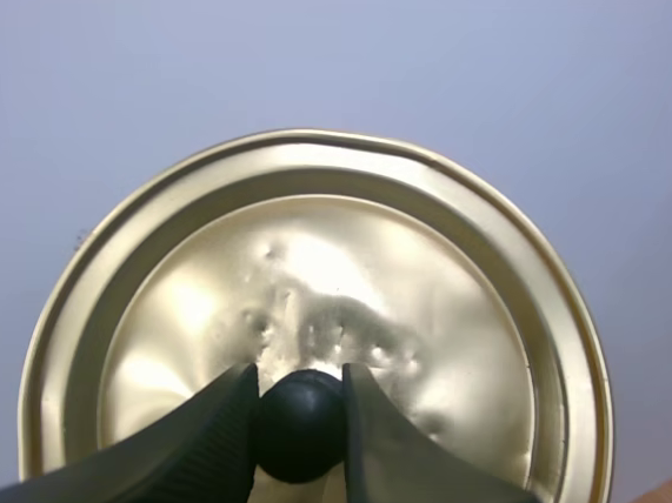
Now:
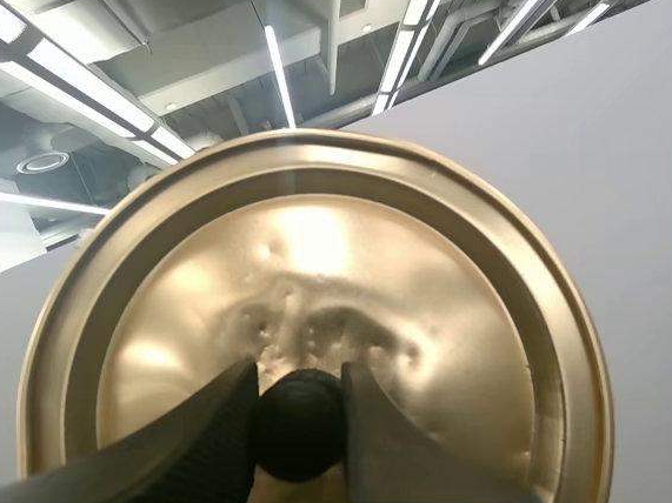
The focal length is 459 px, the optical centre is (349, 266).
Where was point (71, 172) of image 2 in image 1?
out of view
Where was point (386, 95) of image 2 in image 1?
out of view
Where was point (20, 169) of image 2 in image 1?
out of view
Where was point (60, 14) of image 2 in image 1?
out of view
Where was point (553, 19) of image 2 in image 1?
out of view
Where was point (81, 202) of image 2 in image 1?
out of view
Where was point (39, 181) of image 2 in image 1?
out of view
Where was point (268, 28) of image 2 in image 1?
out of view
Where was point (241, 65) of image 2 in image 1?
out of view
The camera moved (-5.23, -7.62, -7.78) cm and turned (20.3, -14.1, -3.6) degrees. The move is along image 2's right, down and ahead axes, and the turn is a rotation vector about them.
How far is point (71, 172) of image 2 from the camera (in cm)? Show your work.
Match in image 1: out of view, so can't triangulate
Estimated depth ~ 287.7 cm
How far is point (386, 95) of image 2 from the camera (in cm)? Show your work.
Match in image 1: out of view, so can't triangulate
Estimated depth ~ 291.5 cm
